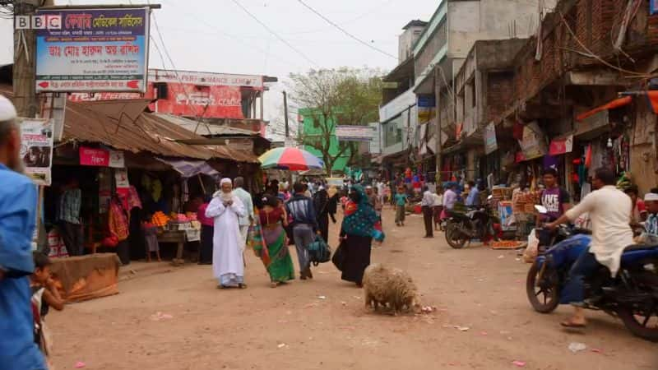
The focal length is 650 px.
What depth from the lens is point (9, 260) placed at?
2.24m

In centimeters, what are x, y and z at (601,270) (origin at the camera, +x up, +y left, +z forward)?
(-87, -276, 662)

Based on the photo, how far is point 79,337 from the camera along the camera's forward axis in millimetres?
6953

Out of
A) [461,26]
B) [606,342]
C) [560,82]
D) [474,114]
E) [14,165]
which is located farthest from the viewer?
[461,26]

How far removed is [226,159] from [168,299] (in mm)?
9858

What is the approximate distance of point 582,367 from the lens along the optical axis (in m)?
5.43

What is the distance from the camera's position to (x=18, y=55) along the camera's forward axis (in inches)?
365

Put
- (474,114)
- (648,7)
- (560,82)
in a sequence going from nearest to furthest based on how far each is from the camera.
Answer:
(648,7), (560,82), (474,114)

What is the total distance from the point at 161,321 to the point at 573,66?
9065mm

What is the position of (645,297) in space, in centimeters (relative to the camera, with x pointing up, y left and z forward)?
(-106, -297, 615)

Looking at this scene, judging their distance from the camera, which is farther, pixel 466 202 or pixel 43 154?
pixel 466 202

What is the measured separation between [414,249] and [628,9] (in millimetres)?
7980

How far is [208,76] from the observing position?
4103 centimetres

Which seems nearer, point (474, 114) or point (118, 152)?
point (118, 152)

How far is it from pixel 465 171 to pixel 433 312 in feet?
76.8

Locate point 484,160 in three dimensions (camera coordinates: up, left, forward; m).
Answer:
(1.07, -6.87, 28.84)

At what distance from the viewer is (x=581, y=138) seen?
1582 centimetres

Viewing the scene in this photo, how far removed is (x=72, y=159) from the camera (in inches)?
442

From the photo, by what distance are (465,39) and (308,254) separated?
23.3 m

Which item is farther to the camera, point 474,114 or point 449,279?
point 474,114

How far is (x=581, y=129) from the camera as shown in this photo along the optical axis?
1520cm

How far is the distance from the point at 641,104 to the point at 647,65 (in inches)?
32.2

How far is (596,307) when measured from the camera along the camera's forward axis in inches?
263
